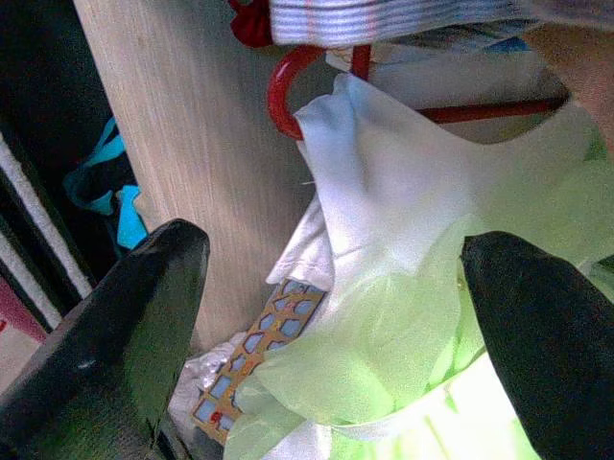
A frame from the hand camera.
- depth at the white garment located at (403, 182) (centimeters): 16.8
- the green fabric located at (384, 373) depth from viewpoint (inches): 8.0
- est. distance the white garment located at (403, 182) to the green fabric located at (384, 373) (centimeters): 10.2
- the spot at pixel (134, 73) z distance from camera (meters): 0.346
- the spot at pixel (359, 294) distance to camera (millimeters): 189
